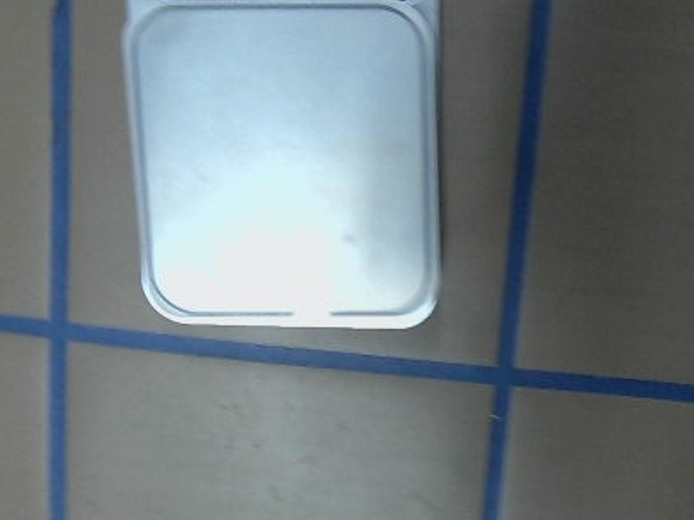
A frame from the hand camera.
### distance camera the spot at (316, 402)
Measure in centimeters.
43.9 cm.

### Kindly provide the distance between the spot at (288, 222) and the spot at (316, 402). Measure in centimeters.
10.6 cm.

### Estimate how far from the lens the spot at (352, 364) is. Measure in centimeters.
43.5 cm.

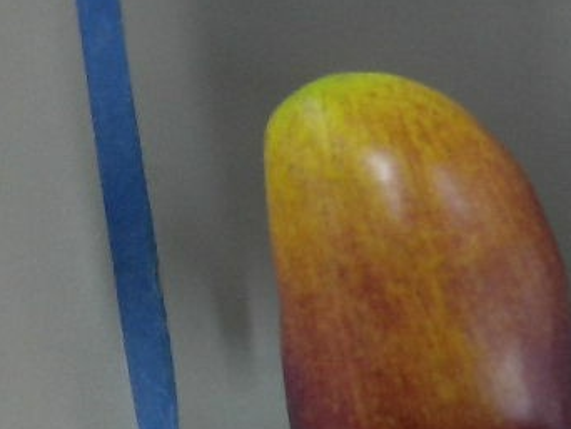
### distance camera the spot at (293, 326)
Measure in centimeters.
17.9 cm.

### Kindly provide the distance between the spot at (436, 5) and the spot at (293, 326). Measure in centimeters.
9.0 cm.

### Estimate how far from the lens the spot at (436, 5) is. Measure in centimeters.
20.1 cm.

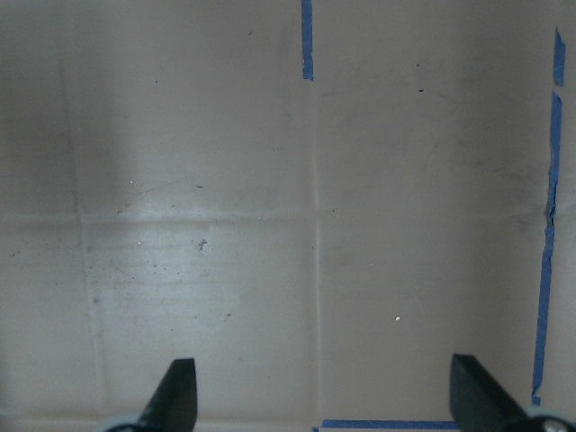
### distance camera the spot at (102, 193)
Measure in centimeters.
43.2 cm.

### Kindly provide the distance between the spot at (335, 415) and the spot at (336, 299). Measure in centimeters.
13.0 cm.

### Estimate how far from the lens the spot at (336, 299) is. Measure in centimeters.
43.1 cm.

